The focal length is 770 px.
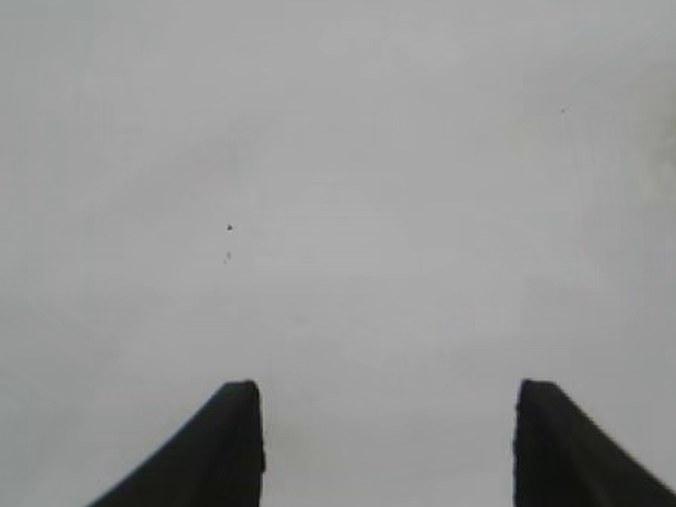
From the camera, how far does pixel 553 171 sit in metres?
0.440

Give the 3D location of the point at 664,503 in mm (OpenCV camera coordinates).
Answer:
(36, 28, 83)

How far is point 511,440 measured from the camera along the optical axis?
34.8 cm

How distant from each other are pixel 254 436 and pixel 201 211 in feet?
1.084

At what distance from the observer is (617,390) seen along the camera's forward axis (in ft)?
1.175

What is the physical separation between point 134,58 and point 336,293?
0.228m

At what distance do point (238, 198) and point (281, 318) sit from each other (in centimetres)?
8.5

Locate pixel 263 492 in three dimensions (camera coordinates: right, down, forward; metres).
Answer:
(-0.033, 0.106, 0.342)

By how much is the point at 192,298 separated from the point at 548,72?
267 millimetres

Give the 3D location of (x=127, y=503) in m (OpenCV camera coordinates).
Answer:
(-0.023, 0.027, 0.086)

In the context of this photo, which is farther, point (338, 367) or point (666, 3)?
point (666, 3)

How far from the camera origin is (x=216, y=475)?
0.095 m

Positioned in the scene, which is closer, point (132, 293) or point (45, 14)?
point (132, 293)

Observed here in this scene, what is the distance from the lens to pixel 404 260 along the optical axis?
1.344 feet

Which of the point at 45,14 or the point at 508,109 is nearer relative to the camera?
the point at 508,109

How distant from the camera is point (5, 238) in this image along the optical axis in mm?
432

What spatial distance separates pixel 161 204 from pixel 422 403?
0.188m

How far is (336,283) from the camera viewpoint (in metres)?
0.403

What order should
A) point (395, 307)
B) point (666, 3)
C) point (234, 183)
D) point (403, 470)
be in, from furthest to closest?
point (666, 3)
point (234, 183)
point (395, 307)
point (403, 470)

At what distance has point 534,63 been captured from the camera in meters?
0.495

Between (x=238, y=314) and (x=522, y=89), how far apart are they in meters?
0.230

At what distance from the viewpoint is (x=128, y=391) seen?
1.227ft

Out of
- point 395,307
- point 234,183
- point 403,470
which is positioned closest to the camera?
point 403,470
